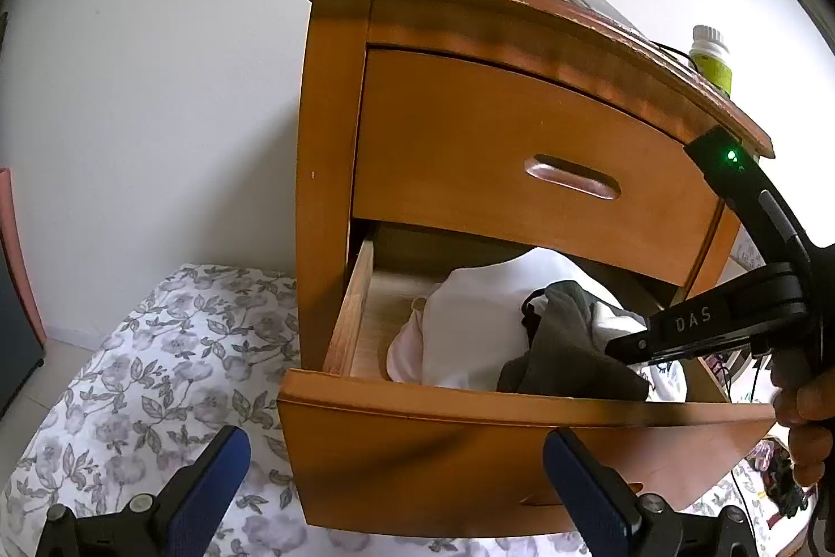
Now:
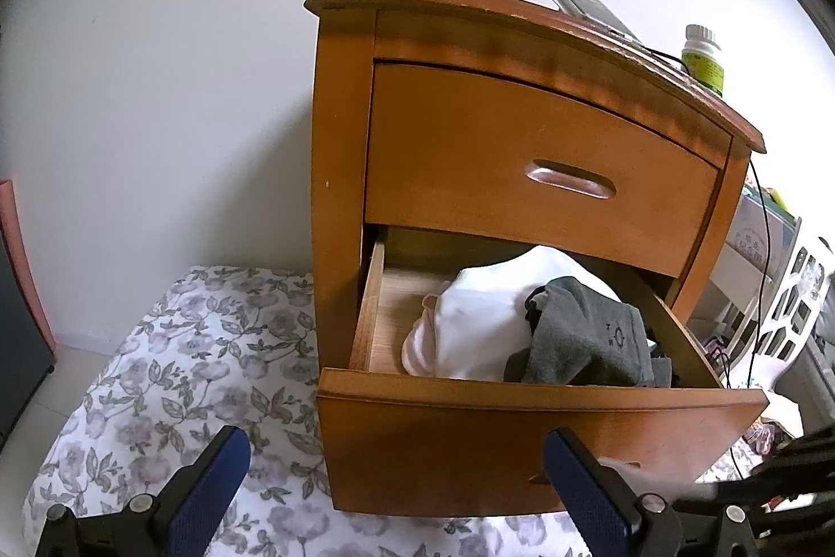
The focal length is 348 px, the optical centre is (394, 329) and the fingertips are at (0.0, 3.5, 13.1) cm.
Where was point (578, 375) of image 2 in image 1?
[578, 386]
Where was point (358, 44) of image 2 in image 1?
[351, 29]
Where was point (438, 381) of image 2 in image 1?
[419, 389]
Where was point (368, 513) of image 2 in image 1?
[343, 528]
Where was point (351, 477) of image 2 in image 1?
[323, 489]
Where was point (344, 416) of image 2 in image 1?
[311, 423]
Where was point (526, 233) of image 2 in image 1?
[524, 234]
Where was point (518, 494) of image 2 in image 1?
[508, 515]
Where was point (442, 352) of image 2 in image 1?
[429, 358]
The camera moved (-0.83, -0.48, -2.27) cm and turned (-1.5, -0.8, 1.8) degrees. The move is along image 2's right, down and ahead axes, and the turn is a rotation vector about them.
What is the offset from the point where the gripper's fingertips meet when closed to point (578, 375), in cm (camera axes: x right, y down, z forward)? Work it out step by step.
In image 1: (578, 386)
Lens distortion: too large to triangulate
Depth by eye ≈ 20.5 cm
Right of the camera ≈ 12.1 cm
Down from the camera ≈ 3.0 cm
From the fingertips = (right, down, depth) - fingertips = (12.1, 3.0, 20.5) - (0.0, 3.5, 13.1) = (12.1, -0.5, 7.4) cm
Between the fingers? no
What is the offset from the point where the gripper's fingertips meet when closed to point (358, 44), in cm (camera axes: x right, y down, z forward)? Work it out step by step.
In image 1: (351, 29)
Lens distortion: too large to triangulate
Depth by eye ≈ 20.3 cm
Right of the camera ≈ -2.8 cm
Down from the camera ≈ -22.2 cm
From the fingertips = (right, down, depth) - fingertips = (-2.8, -22.2, 20.3) - (0.0, 3.5, 13.1) = (-2.8, -25.7, 7.2) cm
Between the fingers? no
